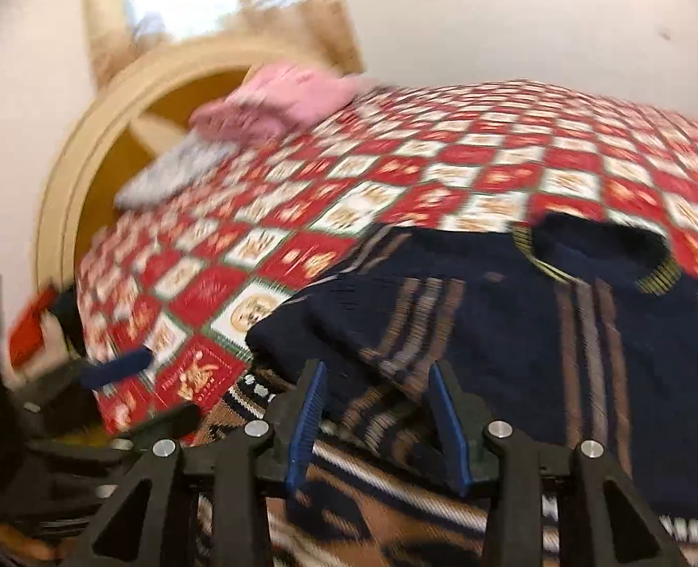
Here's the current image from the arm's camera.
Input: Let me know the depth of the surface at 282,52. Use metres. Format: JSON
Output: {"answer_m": 1.266}
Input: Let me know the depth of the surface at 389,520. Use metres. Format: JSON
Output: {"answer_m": 0.137}
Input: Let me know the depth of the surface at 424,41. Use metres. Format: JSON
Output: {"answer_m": 1.538}
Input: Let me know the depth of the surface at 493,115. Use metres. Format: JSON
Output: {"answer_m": 0.665}
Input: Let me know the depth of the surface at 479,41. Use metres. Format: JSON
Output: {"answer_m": 1.401}
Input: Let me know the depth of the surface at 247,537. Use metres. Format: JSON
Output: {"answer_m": 0.043}
